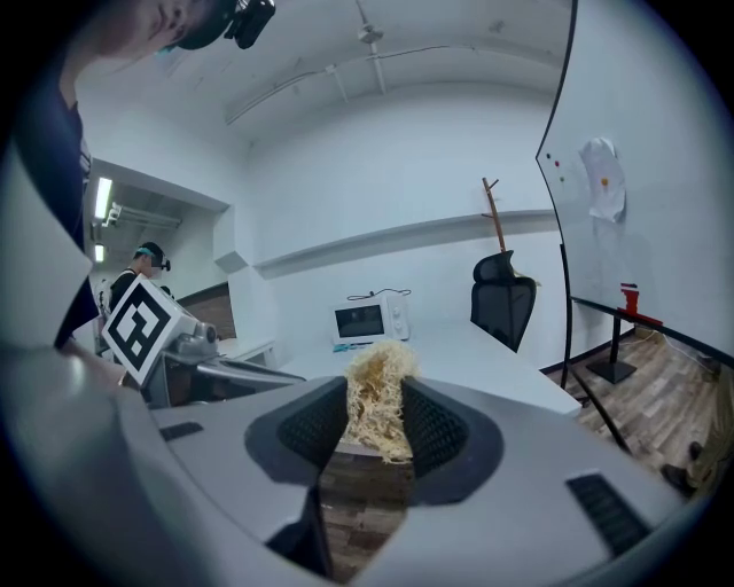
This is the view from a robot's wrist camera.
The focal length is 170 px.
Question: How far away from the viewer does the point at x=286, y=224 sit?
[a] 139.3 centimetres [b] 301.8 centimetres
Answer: a

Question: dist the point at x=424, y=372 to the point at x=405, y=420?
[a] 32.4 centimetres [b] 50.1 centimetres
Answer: b

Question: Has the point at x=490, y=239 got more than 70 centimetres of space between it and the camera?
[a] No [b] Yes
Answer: b

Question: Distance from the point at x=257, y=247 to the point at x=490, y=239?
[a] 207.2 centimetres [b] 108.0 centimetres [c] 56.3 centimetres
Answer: a

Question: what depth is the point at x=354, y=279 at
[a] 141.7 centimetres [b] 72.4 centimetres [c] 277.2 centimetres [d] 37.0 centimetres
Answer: a

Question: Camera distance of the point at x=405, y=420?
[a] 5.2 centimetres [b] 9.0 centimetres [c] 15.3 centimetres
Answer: b

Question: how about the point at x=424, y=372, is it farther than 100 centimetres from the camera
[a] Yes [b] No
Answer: b

